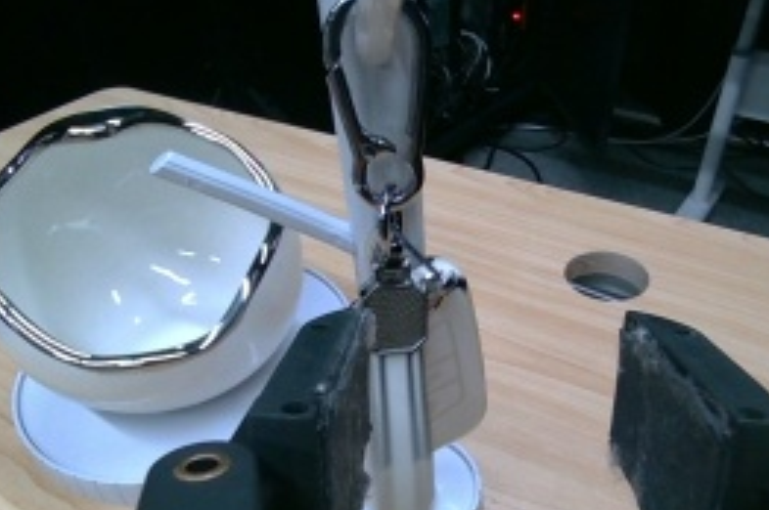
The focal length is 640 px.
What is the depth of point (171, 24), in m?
1.282
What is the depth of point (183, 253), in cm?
32.4
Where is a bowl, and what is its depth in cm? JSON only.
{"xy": [133, 276], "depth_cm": 31.3}
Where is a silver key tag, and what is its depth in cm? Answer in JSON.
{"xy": [453, 347], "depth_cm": 17.9}
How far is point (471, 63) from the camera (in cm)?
177.4
